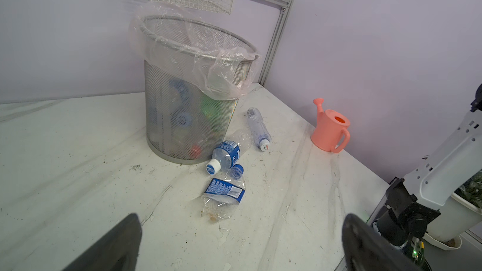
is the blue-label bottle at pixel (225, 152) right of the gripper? no
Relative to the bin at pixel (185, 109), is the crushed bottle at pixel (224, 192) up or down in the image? down
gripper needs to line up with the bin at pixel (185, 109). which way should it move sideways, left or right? left
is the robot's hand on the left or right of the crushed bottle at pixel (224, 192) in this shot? right
